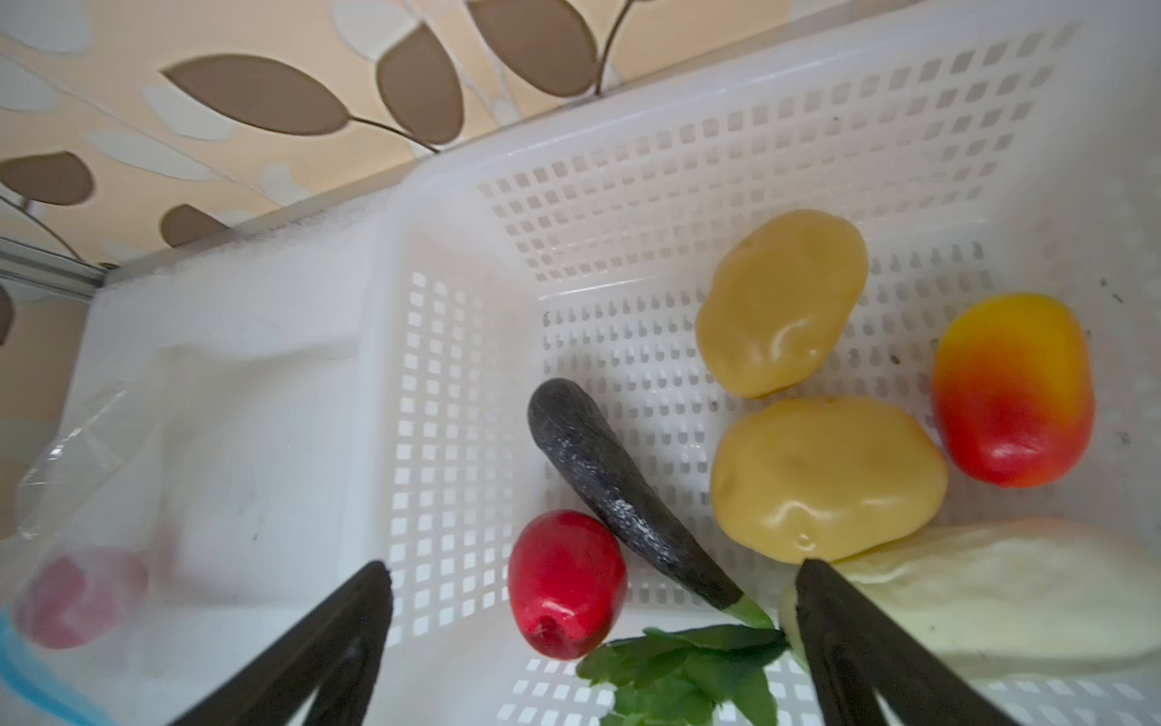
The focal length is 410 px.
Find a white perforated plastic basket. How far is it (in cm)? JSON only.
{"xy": [691, 158], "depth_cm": 19.8}
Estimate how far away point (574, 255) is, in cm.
25.6
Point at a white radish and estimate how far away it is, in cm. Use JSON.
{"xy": [1005, 598], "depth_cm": 14.6}
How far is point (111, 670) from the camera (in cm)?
34.0
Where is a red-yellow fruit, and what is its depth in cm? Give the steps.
Pixel: (1011, 389)
Endpoints: (1001, 295), (1024, 487)
Apparent size = sqrt((1024 - 1001)^2 + (487 - 295)^2) = 193 px
True size ≈ 7.7 cm
Distance from the camera = focal length * true size / apparent size = 410 * 7.7 / 193 = 16.4 cm
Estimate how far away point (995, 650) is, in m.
0.14
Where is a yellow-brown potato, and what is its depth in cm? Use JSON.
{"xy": [823, 478], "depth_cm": 16.5}
